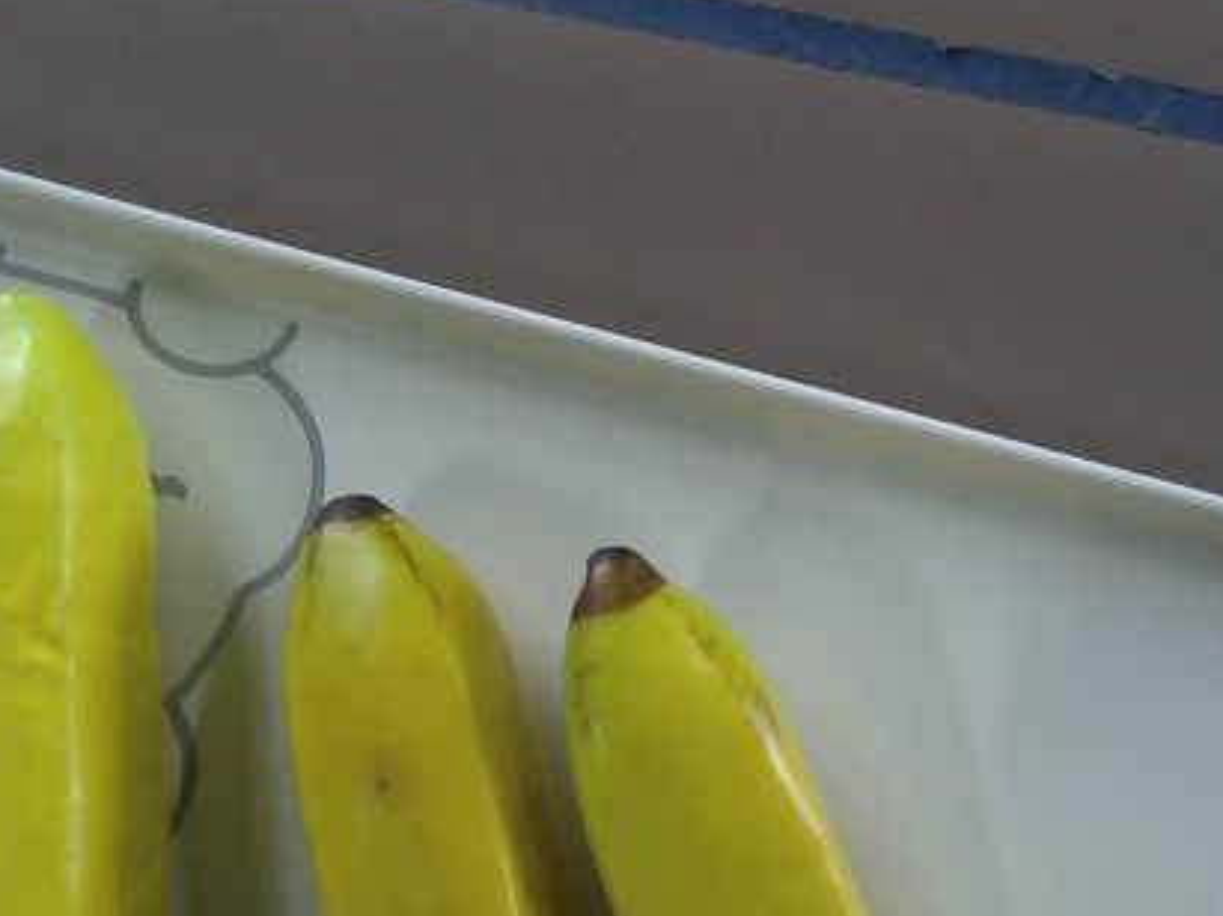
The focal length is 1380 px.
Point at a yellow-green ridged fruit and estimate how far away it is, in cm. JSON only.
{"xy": [730, 884], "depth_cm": 19.6}
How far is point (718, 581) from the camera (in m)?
0.24
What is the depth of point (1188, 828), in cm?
23.3
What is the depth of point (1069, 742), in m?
0.24
